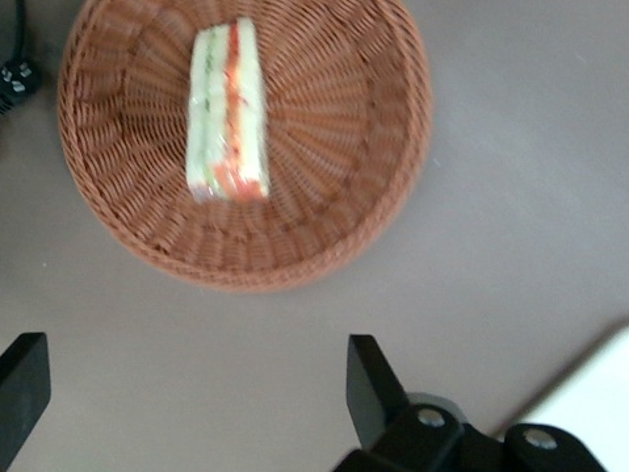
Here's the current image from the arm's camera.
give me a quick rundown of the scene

A round woven basket sits on a plain grey surface with a wrapped sandwich inside it. Black gripper parts show along the bottom edge, and there's a white flat-looking object at the lower right. Part of a black object with a cable is at the upper left.

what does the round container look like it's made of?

woven wicker, or something made to look like it

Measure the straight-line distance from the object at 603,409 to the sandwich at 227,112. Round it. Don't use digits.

forty-five centimetres

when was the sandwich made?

Can't tell from the photo, there's no readable date on it.

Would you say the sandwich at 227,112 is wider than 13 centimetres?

no

